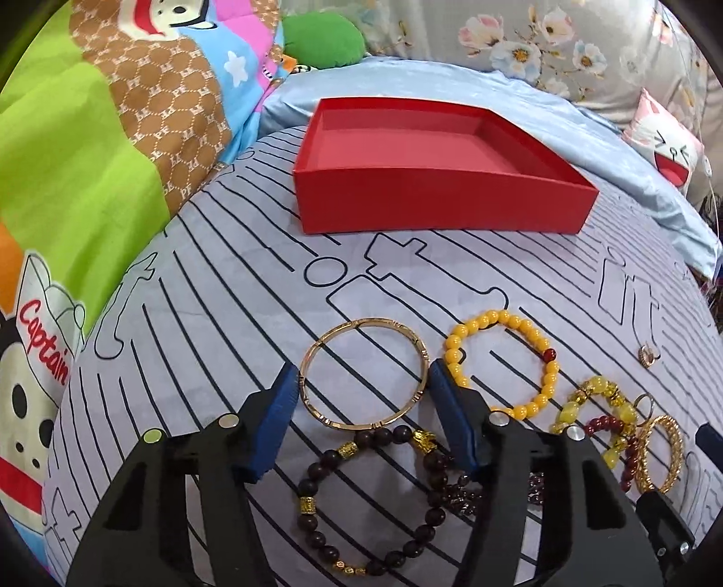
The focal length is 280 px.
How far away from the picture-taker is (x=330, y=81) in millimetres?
441

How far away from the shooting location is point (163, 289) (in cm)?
15.4

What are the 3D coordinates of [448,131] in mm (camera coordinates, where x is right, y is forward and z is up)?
(125, 334, 232)

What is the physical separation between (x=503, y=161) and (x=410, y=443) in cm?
32.5

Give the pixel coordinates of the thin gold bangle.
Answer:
(364,377)

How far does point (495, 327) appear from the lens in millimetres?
139

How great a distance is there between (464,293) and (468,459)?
4.20 inches

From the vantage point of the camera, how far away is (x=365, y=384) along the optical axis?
0.12 meters

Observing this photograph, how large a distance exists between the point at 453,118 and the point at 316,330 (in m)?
0.36

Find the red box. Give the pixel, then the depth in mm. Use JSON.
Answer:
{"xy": [434, 190], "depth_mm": 162}

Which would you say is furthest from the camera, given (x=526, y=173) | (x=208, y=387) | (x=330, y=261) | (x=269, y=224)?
(x=526, y=173)

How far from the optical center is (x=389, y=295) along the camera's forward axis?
15.3cm

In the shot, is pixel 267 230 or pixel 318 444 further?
pixel 267 230

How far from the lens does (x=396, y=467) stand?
0.323 feet

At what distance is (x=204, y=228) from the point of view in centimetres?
19.4

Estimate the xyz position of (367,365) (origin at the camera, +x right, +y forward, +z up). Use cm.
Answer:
(0.3, 12.8, -3.4)

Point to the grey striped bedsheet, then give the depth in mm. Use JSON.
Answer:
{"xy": [226, 316], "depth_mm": 143}

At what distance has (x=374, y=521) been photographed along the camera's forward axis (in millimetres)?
83

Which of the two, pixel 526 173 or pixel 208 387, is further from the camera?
pixel 526 173

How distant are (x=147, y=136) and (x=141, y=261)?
0.430 feet
